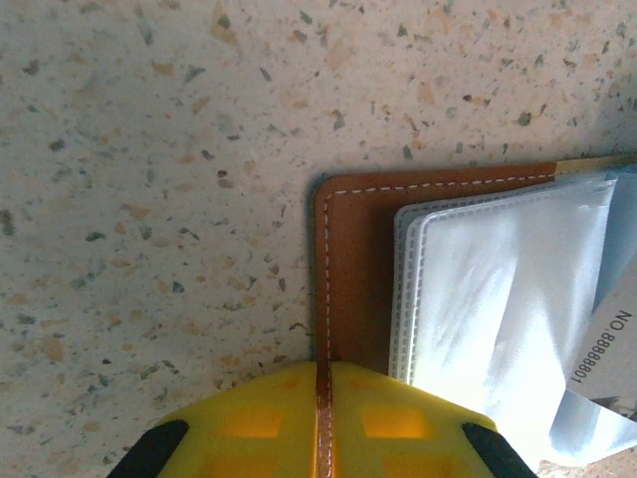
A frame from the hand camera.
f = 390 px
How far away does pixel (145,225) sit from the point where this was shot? 6.9 cm
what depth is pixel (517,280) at 8.8 cm
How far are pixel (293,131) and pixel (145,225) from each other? 3.2 cm
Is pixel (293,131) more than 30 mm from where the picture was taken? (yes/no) yes
